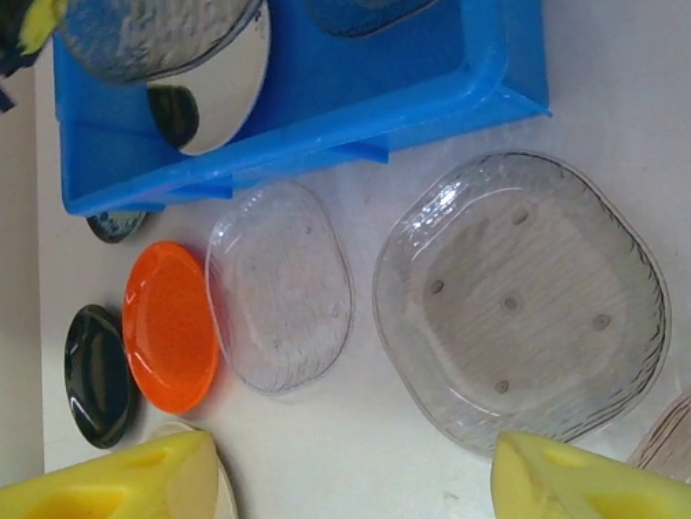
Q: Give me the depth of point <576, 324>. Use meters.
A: 0.262
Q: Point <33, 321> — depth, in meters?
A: 0.756
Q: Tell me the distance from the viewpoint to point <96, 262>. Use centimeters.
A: 59.5
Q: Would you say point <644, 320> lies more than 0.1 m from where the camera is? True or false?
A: true
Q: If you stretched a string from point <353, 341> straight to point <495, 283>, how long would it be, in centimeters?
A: 10.8
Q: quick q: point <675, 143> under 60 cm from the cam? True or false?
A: true
